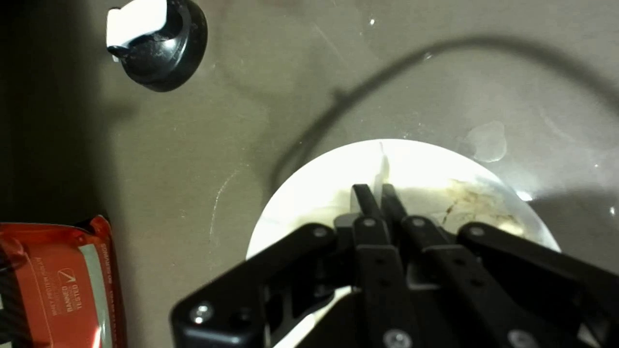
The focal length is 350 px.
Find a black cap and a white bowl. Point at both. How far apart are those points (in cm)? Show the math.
Black cap: pixel (181, 58), depth ≈ 31.9 cm
White bowl: pixel (415, 157), depth ≈ 17.3 cm
Offset across the image ≈ 19.3 cm
Depth offset = 31.9 − 17.3 = 14.6 cm
Distance = √(offset across the image² + depth offset²) = √(19.3² + 14.6²) = 24.2 cm
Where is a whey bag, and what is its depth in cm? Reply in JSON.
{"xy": [52, 290], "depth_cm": 27.9}
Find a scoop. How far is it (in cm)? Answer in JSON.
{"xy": [379, 179], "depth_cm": 17.6}
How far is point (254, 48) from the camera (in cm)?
31.0
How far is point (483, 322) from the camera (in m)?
0.074
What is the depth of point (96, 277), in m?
0.316
